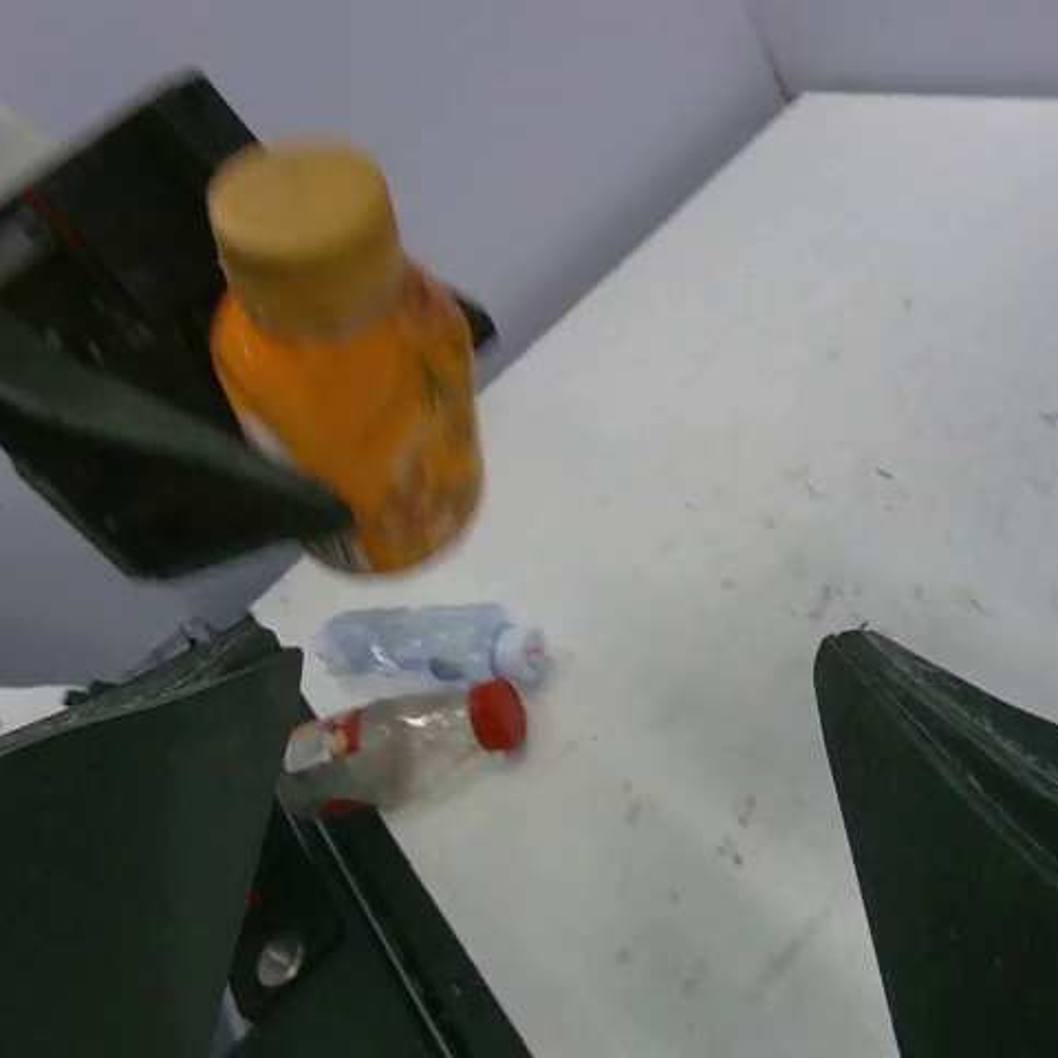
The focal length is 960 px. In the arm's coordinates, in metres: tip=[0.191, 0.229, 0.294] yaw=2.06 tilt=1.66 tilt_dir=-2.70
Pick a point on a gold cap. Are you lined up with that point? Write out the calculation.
Gold cap: at (303, 221)
Going straight down, the gripper lands: below the picture
Offset right in the picture ≈ -0.039 m
Offset up in the picture ≈ 0.103 m
Picture right, in the arm's axes = (cos(yaw), sin(yaw)) = (cos(2.06), sin(2.06)) = (-0.470, 0.883)
Picture up, in the arm's axes = (-sin(yaw), cos(yaw)) = (-0.883, -0.470)
Move = offset right × picture right + offset up × picture up = -0.039 × (-0.470, 0.883) + 0.103 × (-0.883, -0.470) = (-0.073, -0.083) m
New position = tip + move = (0.191, 0.229) + (-0.073, -0.083) = (0.118, 0.146) m
Length of the move = √((-0.073)² + (-0.083)²) = 0.111 m
Lined up (within 0.02 m)? 0.111 ≥ 0.02, so no
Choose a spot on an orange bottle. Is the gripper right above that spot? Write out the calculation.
Orange bottle: at (342, 353)
Going straight down, the gripper lands: below the picture
Offset right in the picture ≈ -0.049 m
Offset up in the picture ≈ 0.094 m
Picture right, in the arm's axes = (cos(yaw), sin(yaw)) = (cos(2.06), sin(2.06)) = (-0.470, 0.883)
Picture up, in the arm's axes = (-sin(yaw), cos(yaw)) = (-0.883, -0.470)
Move = offset right × picture right + offset up × picture up = -0.049 × (-0.470, 0.883) + 0.094 × (-0.883, -0.470) = (-0.060, -0.087) m
New position = tip + move = (0.191, 0.229) + (-0.060, -0.087) = (0.131, 0.142) m
Length of the move = √((-0.060)² + (-0.087)²) = 0.106 m
Lined up (within 0.02 m)? 0.106 ≥ 0.02, so no
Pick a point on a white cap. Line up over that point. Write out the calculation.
White cap: at (523, 660)
Going straight down, the gripper lands: below the picture
Offset right in the picture ≈ -0.181 m
Offset up in the picture ≈ 0.253 m
Picture right, in the arm's axes = (cos(yaw), sin(yaw)) = (cos(2.06), sin(2.06)) = (-0.470, 0.883)
Picture up, in the arm's axes = (-sin(yaw), cos(yaw)) = (-0.883, -0.470)
Move = offset right × picture right + offset up × picture up = -0.181 × (-0.470, 0.883) + 0.253 × (-0.883, -0.470) = (-0.138, -0.279) m
New position = tip + move = (0.191, 0.229) + (-0.138, -0.279) = (0.053, -0.050) m
Length of the move = √((-0.138)² + (-0.279)²) = 0.311 m
Lined up before the move (within 0.02 m)? 0.311 ≥ 0.02, so no
